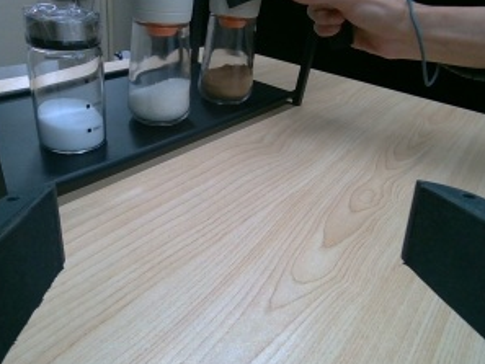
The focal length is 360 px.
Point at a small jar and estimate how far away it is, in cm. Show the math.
Pixel: (66, 61)
Edge pixels: (62, 7), (71, 152)
Span in the image = √((71 - 62)² + (152 - 7)²) = 145 px
Real span ≈ 12.0 cm
Depth = focal length · real span / span in the image = 360 · 12.0 / 145 = 29.8 cm
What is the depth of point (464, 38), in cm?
34.5
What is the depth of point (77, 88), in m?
0.297
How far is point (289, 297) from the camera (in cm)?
21.6
